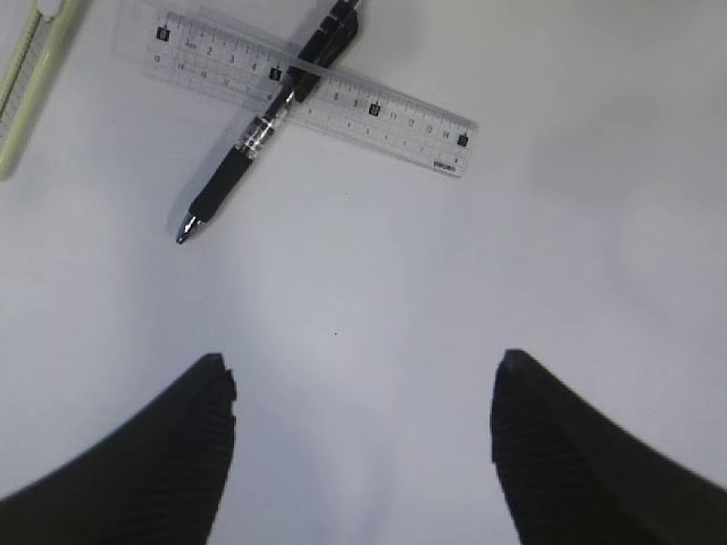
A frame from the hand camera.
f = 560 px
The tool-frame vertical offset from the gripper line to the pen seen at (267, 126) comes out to 1.8 cm up.
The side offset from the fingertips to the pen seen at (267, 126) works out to 4.1 cm left.
